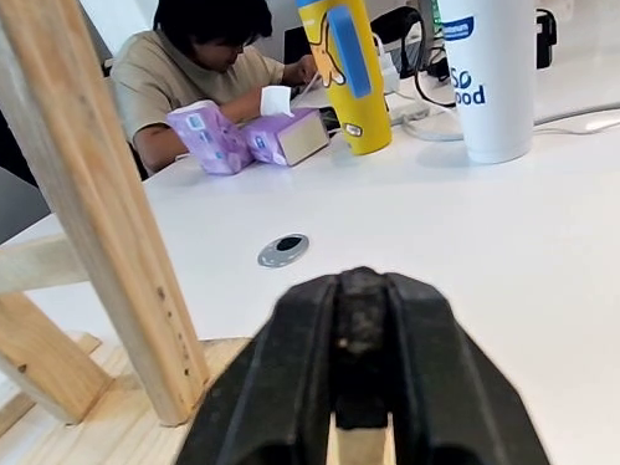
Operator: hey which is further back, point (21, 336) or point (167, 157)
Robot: point (167, 157)
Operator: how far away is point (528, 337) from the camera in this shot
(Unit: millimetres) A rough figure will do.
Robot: around 209 millimeters
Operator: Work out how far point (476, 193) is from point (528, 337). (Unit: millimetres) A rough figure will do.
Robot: around 188 millimeters
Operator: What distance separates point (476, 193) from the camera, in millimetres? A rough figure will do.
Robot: around 364 millimeters
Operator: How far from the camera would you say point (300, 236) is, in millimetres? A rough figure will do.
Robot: around 414 millimeters
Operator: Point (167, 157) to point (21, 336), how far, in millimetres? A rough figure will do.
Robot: around 782 millimeters
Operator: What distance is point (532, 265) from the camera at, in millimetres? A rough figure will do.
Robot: around 256 millimeters
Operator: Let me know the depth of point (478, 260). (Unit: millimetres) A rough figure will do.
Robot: around 281 millimeters
